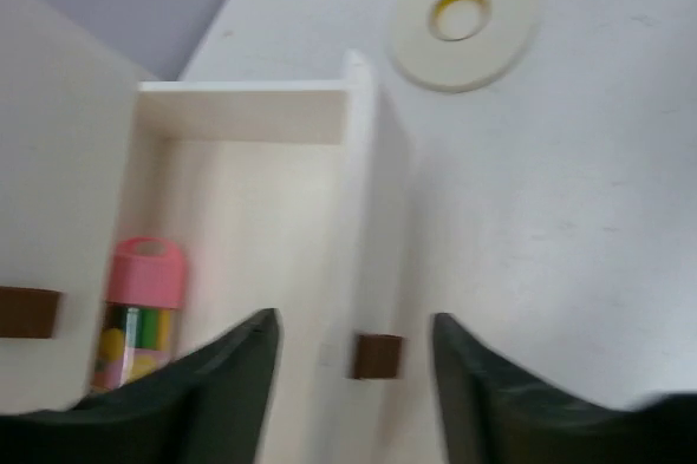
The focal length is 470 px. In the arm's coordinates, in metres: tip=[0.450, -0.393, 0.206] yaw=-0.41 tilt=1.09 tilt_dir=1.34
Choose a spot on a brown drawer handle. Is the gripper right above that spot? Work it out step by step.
Brown drawer handle: pixel (27, 309)
Going straight down, the gripper lands at: (451, 338)
Offset right in the picture ≈ -0.141 m
Offset up in the picture ≈ 0.008 m
Picture right, in the arm's axes = (cos(yaw), sin(yaw)) = (cos(-0.41), sin(-0.41)) = (0.917, -0.399)
Picture up, in the arm's axes = (-sin(yaw), cos(yaw)) = (0.399, 0.917)
Move = offset right × picture right + offset up × picture up = -0.141 × (0.917, -0.399) + 0.008 × (0.399, 0.917) = (-0.126, 0.064) m
Target = tip + move = (0.450, -0.393) + (-0.126, 0.064) = (0.324, -0.329) m
Length of the move = √((-0.126)² + 0.064²) = 0.141 m
Lined up (within 0.02 m)? 0.141 ≥ 0.02, so no
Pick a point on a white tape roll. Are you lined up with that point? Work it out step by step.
White tape roll: pixel (447, 64)
Going straight down, the gripper lands at: (451, 338)
Offset right in the picture ≈ 0.006 m
Offset up in the picture ≈ 0.197 m
Picture right, in the arm's axes = (cos(yaw), sin(yaw)) = (cos(-0.41), sin(-0.41)) = (0.917, -0.399)
Picture up, in the arm's axes = (-sin(yaw), cos(yaw)) = (0.399, 0.917)
Move = offset right × picture right + offset up × picture up = 0.006 × (0.917, -0.399) + 0.197 × (0.399, 0.917) = (0.084, 0.178) m
Target = tip + move = (0.450, -0.393) + (0.084, 0.178) = (0.534, -0.215) m
Length of the move = √(0.084² + 0.178²) = 0.197 m
Lined up (within 0.02 m)? 0.197 ≥ 0.02, so no
